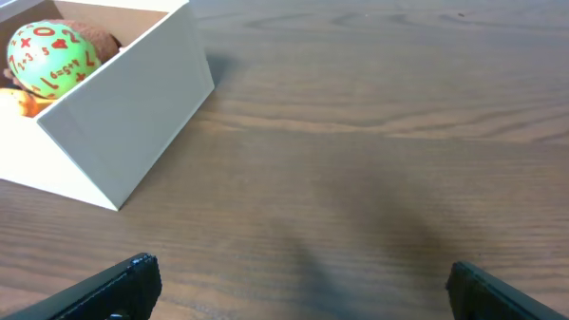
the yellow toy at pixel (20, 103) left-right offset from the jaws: Left: 21.7 cm
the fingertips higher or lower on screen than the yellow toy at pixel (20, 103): Lower
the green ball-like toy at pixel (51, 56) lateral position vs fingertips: Left: 20.5 cm
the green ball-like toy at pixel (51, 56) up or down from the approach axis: Up
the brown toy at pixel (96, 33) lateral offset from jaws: Left: 22.1 cm
